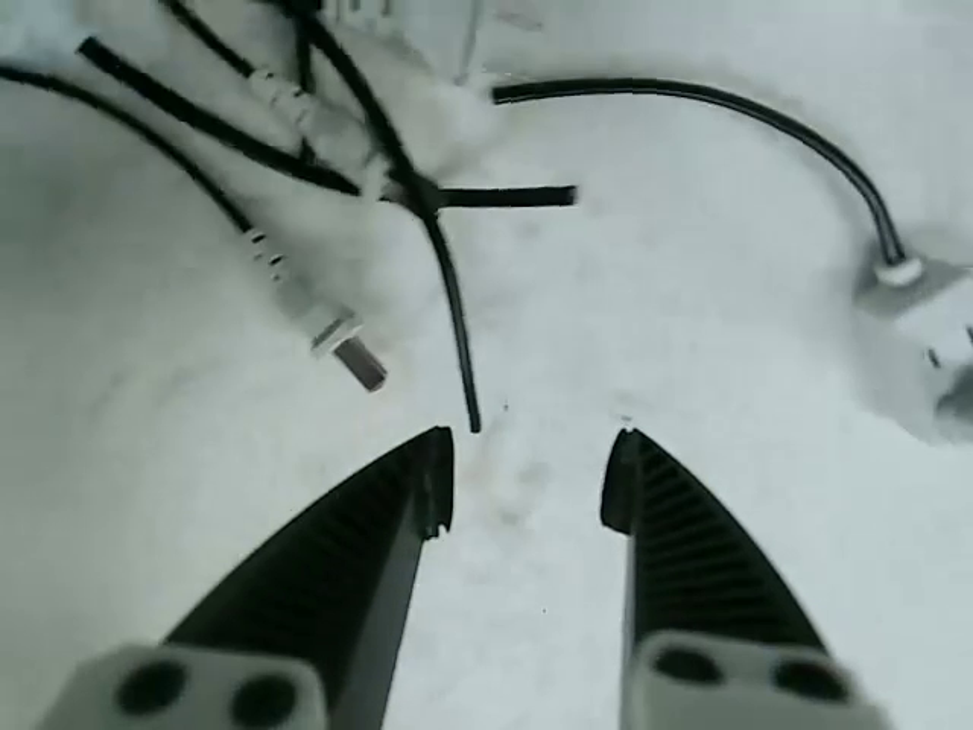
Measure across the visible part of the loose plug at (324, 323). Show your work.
Physical size ≈ 5.3 cm
Opposite edges: (247, 246), (383, 382)
Apparent size = √((383 − 247)² + (382 − 246)²) = 192 px
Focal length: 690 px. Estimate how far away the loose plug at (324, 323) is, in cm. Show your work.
Distance from the camera = focal length × physical size / apparent size = 690 × 5.3 / 192 = 19.0 cm
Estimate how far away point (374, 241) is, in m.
0.192
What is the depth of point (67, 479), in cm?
20.7
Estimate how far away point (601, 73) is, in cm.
18.2
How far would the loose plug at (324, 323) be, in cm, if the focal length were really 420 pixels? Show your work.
Distance from the camera = focal length × physical size / apparent size = 420 × 5.3 / 192 = 11.6 cm
